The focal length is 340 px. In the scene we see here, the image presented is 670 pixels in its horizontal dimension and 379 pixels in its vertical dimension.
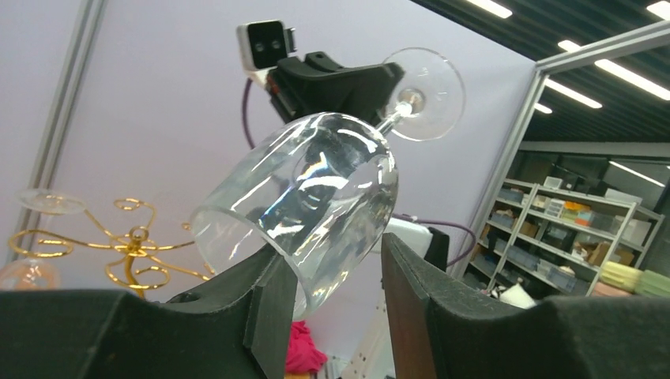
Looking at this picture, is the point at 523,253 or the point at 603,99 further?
the point at 523,253

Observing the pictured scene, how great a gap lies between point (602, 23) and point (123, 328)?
3176 mm

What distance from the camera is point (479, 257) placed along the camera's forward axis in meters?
5.609

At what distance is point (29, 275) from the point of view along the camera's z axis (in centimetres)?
40.5

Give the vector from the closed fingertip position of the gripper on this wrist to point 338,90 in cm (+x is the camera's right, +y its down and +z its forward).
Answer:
(-0.1, -10.0, 12.3)

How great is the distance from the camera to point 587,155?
4530 millimetres

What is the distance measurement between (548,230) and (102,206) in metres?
5.109

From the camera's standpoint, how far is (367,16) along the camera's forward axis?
31.18 inches

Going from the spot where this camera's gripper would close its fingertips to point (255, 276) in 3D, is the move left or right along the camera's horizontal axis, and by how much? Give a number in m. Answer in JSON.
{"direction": "left", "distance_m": 0.022}

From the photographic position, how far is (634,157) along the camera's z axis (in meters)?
4.039

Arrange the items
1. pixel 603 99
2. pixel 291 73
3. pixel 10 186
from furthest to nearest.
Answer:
pixel 603 99
pixel 10 186
pixel 291 73

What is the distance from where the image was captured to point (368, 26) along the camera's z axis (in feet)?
2.610

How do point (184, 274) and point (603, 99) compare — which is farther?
point (603, 99)

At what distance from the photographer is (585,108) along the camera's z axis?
3.855 meters

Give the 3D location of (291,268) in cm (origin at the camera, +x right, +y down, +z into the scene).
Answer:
(-1.7, 2.7, 12.1)

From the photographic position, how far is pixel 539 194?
4.863 meters

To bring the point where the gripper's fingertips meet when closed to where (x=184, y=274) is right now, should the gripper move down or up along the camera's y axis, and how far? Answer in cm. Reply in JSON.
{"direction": "down", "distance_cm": 18.3}

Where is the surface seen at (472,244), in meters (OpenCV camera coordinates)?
(0.350, 0.137, 0.909)

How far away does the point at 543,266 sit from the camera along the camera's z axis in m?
4.285

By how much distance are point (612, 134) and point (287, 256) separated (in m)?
5.285

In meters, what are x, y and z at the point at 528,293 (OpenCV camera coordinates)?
(2.459, 1.314, 4.427)

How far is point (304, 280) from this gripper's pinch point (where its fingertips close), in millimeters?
30

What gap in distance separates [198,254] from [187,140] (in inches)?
11.03

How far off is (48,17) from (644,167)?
212.09 inches

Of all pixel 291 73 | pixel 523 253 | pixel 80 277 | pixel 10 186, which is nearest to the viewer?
pixel 291 73

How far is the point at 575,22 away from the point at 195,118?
282.3 cm

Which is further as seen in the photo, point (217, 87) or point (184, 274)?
point (184, 274)
